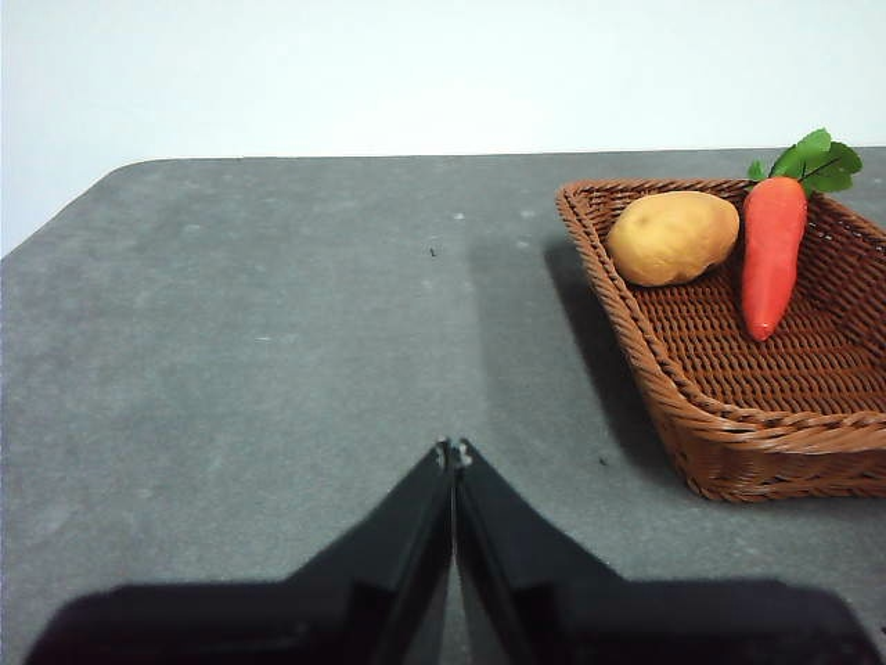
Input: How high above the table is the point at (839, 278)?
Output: 3.2 centimetres.
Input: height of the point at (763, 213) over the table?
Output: 6.2 centimetres.
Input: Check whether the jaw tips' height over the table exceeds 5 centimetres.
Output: Yes.
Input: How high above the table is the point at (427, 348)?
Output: 0.0 centimetres.
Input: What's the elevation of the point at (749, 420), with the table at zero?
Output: 6.5 centimetres.
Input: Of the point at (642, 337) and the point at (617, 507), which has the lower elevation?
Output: The point at (617, 507).
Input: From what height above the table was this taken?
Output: 21.4 centimetres.
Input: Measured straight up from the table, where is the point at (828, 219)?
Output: 5.5 centimetres.
